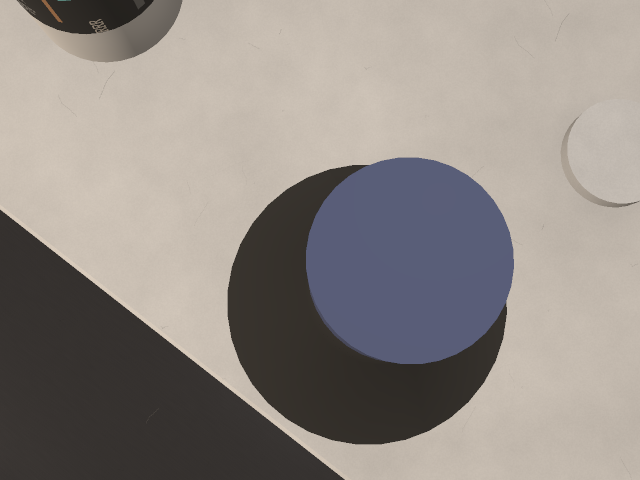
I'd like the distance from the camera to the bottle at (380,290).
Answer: 0.13 m
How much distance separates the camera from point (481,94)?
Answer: 0.44 m
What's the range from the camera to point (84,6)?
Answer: 0.37 m
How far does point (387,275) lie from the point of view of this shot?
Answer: 0.13 m
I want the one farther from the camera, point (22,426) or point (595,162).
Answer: Point (22,426)
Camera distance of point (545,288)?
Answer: 0.43 m
